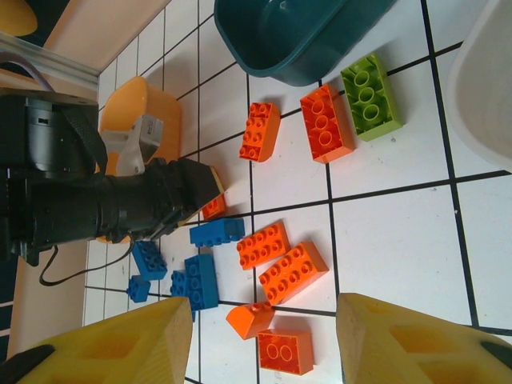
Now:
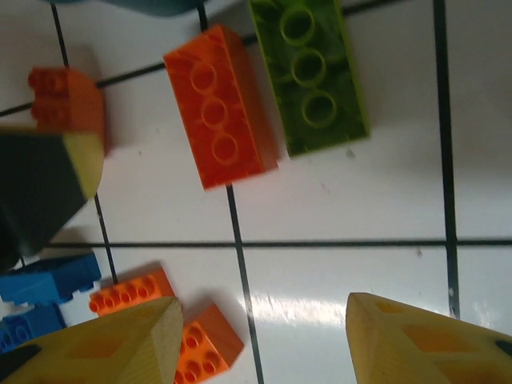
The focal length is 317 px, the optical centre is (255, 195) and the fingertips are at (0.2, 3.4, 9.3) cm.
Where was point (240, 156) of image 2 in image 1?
[332, 140]
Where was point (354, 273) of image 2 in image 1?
[398, 208]
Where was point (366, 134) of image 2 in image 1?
[392, 119]
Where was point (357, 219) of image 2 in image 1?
[398, 174]
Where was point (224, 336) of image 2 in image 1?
[315, 263]
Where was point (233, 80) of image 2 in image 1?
[332, 107]
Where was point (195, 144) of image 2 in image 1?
[311, 138]
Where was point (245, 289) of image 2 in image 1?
[332, 229]
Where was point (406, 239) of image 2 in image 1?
[426, 182]
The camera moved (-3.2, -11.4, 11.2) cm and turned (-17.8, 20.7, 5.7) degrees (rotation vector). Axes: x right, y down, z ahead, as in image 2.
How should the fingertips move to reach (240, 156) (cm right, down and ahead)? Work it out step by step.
In image 1: (332, 140)
Lens distortion: small
Without the rotation = (332, 140) rotated by (17.8, -20.7, -5.7) degrees = (205, 28)
Parallax in y = 28 - 156 = -128 px
Pixels from centre = 28 - 195 = -167 px
Depth = (focal length · move down - pixels from centre · move ahead) / parallax = (317 · (-11.4) - (-167) · 11.2) / (-128) = (-3613.8 - (-1870.4)) / (-128) = -1743.4 / (-128) = 13.6 cm
Right of the camera = (x - centre x) · depth / focal length = (240 - 255) · 13.6 / 317 = -0.6 cm
Down from the camera = (y - centre y) · depth / focal length = (156 - 195) · 13.6 / 317 = -1.7 cm
From the fingertips = (right, down, depth) - fingertips = (-0.6, -1.7, 13.6) - (0.2, 3.4, 9.3) = (-0.8, -5.1, 4.3) cm
Is that point where the fingertips would close? no
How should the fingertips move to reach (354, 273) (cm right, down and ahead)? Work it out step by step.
In image 1: (398, 208)
Lens distortion: small
Without the rotation = (398, 208) rotated by (17.8, -20.7, -5.7) degrees = (273, 102)
Parallax in y = 102 - 273 = -171 px
Pixels from centre = 102 - 195 = -93 px
Depth = (focal length · move down - pixels from centre · move ahead) / parallax = (317 · (-11.4) - (-93) · 11.2) / (-171) = (-3613.8 - (-1041.6)) / (-171) = -2572.2 / (-171) = 15.0 cm
Right of the camera = (x - centre x) · depth / focal length = (354 - 255) · 15.0 / 317 = 4.7 cm
Down from the camera = (y - centre y) · depth / focal length = (273 - 195) · 15.0 / 317 = 3.7 cm
From the fingertips = (right, down, depth) - fingertips = (4.7, 3.7, 15.0) - (0.2, 3.4, 9.3) = (4.5, 0.3, 5.7) cm
Is that point where the fingertips would close? no
